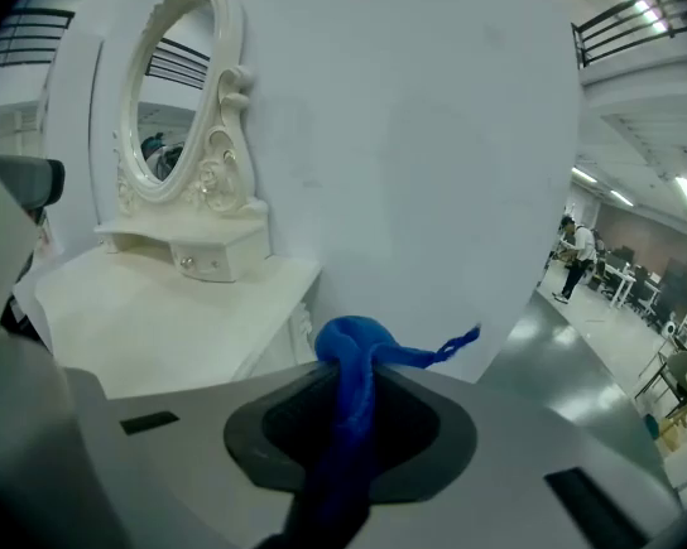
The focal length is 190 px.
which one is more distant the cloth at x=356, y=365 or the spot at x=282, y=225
The spot at x=282, y=225
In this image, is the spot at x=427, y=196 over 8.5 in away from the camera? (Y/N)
Y
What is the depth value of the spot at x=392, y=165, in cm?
~31.4 cm
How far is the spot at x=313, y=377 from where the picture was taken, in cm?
~8.3 cm
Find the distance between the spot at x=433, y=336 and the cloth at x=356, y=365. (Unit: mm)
~453 mm
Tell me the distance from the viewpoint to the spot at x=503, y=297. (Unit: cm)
~37.0 cm
